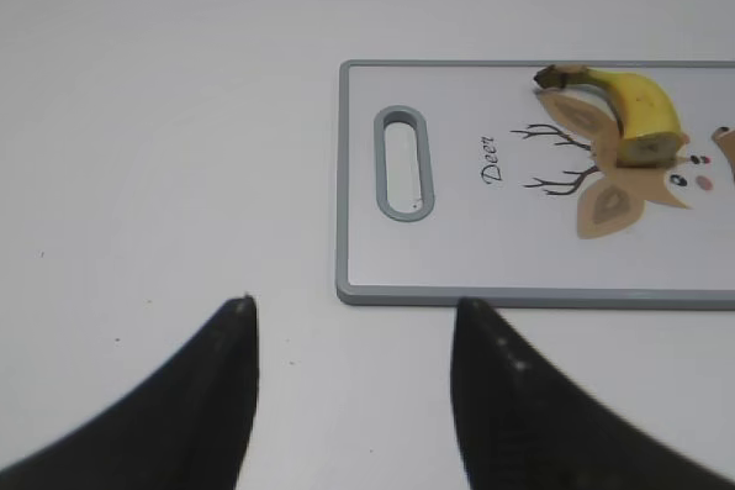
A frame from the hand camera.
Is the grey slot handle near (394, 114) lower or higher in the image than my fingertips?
In the image, the grey slot handle near (394, 114) appears higher than the fingertips.
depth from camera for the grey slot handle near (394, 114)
That's 47 cm.
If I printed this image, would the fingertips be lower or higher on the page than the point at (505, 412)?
The fingertips are higher in the image.
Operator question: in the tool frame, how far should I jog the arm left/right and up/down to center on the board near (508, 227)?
In the gripper's own frame, pointing the fingers straight at the board near (508, 227) calls for a shift of 11 cm right and 10 cm down.
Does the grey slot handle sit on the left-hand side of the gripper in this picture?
No.
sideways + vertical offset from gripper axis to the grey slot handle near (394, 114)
It's 3 cm right and 4 cm down in the gripper's frame.
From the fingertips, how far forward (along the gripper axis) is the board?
Close to 27 cm.
